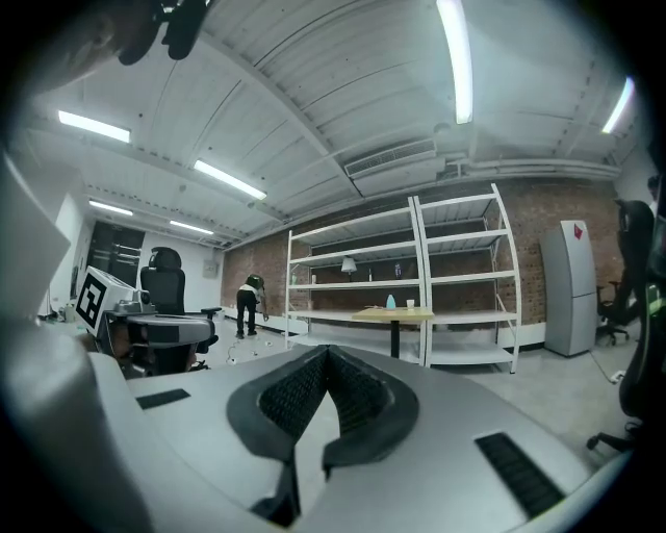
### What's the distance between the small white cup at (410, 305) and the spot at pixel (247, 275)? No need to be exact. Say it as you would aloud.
four hundred thirty-five centimetres

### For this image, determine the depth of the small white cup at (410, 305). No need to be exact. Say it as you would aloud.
one hundred twenty-eight centimetres

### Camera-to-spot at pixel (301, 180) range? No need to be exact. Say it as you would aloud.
two hundred fifty-seven centimetres

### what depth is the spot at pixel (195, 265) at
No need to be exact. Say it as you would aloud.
four hundred fifty-two centimetres

